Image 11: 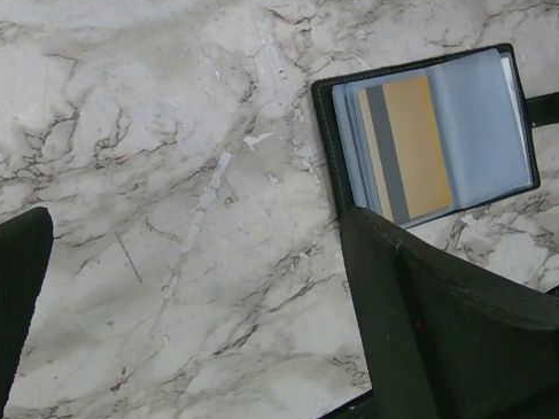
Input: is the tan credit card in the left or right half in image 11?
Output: right
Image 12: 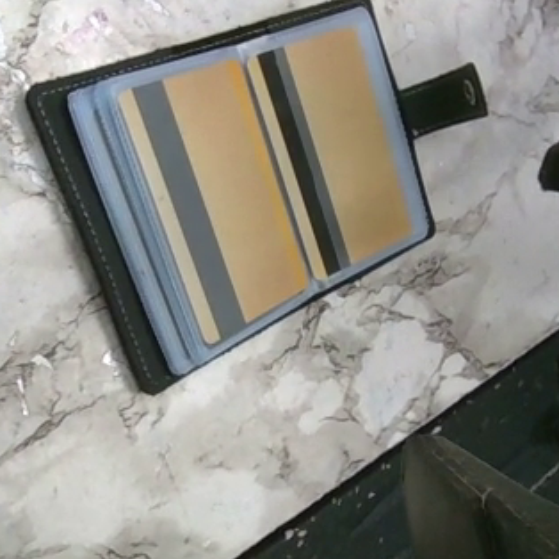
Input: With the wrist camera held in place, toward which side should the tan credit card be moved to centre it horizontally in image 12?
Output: right
